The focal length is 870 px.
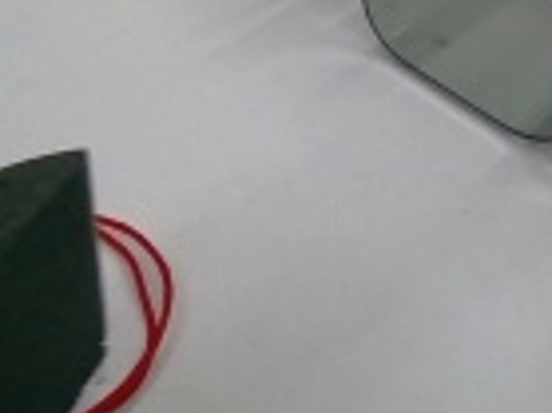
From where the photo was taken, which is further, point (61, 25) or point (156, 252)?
point (61, 25)

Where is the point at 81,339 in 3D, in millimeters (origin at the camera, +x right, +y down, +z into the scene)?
(-18, 13, 88)

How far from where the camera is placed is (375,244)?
0.566 feet

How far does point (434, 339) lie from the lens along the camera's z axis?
6.25 inches

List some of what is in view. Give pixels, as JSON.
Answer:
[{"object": "red rubber band", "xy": [133, 323]}]

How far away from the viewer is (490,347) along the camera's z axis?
0.157 m

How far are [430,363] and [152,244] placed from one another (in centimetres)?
5.8

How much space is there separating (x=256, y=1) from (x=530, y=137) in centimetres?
7.9

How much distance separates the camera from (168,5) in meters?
0.218

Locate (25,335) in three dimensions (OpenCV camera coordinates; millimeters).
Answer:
(-21, 11, 79)

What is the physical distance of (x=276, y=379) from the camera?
0.155m

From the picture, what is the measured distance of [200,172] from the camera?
7.25 inches

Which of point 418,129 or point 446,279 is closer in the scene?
point 446,279

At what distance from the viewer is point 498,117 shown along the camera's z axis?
189 mm

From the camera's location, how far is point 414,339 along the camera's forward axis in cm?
15.9

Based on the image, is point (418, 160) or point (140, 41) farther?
point (140, 41)

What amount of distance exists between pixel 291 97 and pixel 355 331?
0.203ft

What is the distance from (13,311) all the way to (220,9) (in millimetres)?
152
